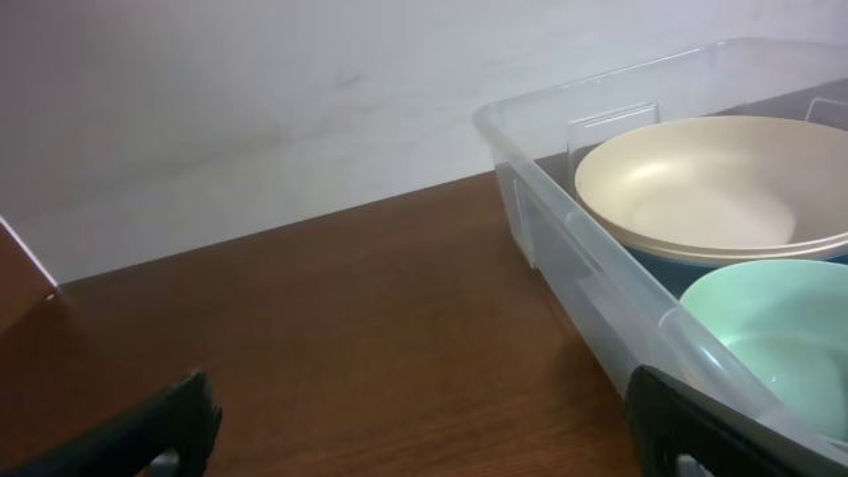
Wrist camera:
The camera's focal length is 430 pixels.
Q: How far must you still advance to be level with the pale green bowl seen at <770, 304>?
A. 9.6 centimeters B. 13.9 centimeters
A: B
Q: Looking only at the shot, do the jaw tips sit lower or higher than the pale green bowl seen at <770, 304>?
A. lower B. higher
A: A
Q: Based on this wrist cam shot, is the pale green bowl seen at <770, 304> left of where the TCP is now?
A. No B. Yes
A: A
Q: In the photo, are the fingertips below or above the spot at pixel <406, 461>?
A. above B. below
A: A
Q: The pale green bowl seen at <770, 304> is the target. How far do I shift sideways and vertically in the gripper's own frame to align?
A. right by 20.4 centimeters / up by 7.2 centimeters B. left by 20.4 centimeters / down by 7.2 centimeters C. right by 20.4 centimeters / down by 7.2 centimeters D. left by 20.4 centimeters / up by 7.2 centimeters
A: C
